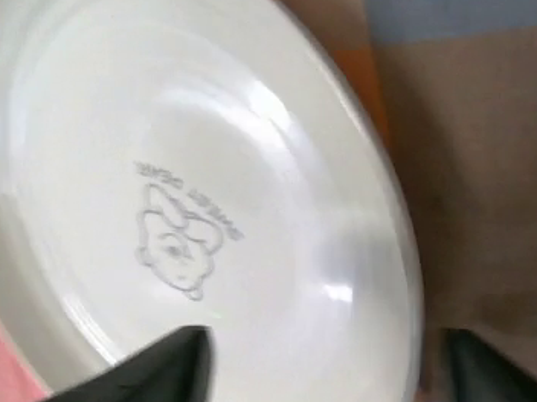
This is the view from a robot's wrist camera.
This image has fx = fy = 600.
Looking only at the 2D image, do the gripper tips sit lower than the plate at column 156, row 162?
yes
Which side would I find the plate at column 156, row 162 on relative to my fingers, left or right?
left
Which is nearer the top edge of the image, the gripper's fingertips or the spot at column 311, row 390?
the gripper's fingertips
